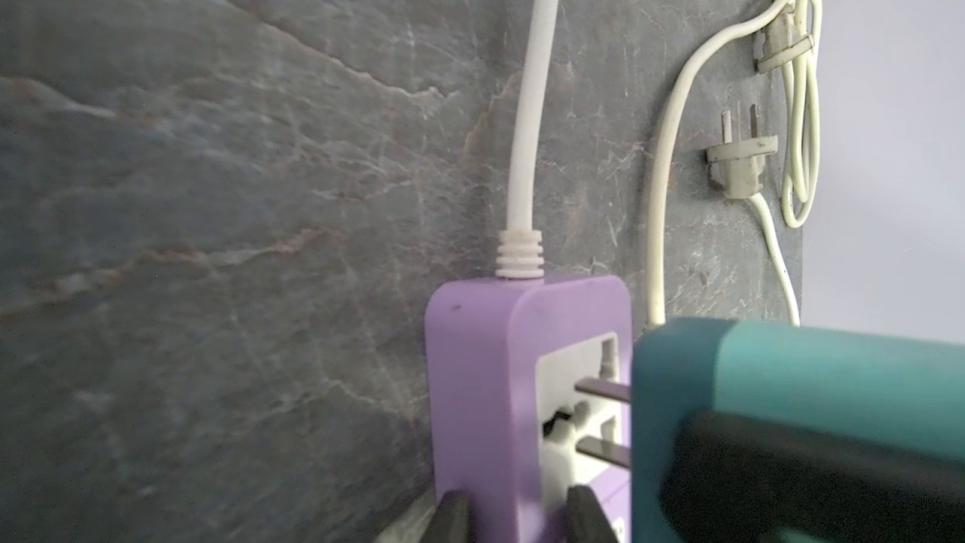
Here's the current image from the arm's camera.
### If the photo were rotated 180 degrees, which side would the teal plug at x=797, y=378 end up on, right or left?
left

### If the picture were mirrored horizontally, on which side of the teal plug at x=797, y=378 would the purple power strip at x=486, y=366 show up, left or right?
right

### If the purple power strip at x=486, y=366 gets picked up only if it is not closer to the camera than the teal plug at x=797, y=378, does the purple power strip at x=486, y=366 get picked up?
yes

